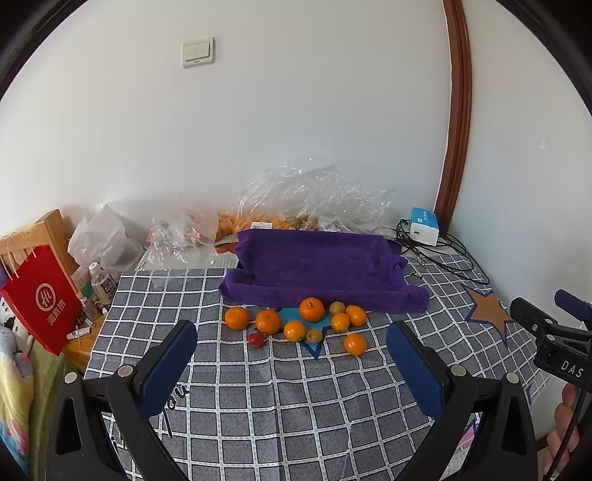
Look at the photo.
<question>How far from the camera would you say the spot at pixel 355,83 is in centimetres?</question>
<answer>47.6</answer>
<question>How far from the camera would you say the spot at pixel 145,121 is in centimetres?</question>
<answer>46.2</answer>
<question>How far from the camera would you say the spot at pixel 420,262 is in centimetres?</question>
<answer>50.4</answer>
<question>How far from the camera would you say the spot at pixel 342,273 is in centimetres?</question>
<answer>46.4</answer>
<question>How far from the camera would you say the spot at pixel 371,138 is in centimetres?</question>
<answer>56.8</answer>
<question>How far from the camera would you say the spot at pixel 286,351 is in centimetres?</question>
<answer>31.9</answer>
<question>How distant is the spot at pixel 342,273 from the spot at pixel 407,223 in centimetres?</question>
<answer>38.3</answer>
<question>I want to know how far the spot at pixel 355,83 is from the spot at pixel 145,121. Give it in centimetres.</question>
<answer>59.9</answer>
